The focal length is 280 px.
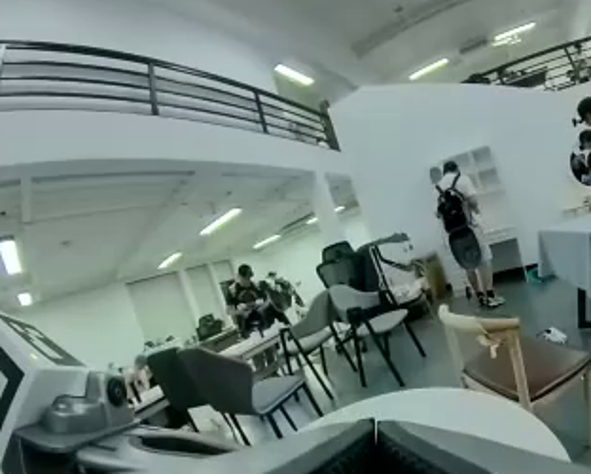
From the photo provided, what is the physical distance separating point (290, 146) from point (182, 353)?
11.343ft

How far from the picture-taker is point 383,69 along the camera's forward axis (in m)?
8.095

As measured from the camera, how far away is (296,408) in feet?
6.900

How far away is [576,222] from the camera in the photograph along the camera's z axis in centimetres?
125.1

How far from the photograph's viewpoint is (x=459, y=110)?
3.790 m

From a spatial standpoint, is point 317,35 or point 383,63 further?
point 383,63

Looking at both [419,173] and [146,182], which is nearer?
[146,182]

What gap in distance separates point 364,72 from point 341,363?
797.6 centimetres

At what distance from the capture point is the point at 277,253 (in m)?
7.974

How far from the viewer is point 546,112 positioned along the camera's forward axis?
3.063 meters

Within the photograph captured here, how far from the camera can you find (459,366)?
93.3cm

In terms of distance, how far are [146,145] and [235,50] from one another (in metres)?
3.024

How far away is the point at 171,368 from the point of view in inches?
67.25

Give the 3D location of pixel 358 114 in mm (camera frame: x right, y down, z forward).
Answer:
(1064, -2245, 5017)

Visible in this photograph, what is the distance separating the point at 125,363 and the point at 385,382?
6464 millimetres

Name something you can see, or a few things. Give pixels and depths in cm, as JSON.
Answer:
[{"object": "table", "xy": [465, 418], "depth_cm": 35.2}]

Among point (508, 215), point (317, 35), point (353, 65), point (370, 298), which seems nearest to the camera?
point (370, 298)

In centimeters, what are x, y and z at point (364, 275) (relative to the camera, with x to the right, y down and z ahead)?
(75.1, 42.4, 307.5)
